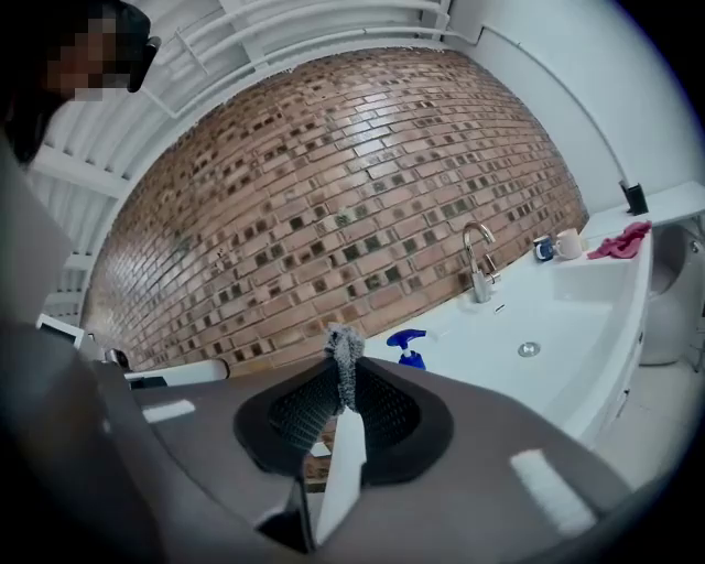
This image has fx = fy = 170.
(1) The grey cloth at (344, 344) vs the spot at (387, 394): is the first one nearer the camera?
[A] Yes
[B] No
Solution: [B] No
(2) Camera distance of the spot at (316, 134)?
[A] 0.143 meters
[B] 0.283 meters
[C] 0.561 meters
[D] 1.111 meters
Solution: [C] 0.561 meters
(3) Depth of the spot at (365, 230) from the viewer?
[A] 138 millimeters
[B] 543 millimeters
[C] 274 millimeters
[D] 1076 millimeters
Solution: [B] 543 millimeters
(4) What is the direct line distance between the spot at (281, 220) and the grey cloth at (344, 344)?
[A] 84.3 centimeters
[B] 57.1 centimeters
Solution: [B] 57.1 centimeters
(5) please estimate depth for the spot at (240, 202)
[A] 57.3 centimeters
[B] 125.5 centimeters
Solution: [A] 57.3 centimeters
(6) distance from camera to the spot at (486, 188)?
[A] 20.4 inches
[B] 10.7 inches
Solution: [A] 20.4 inches
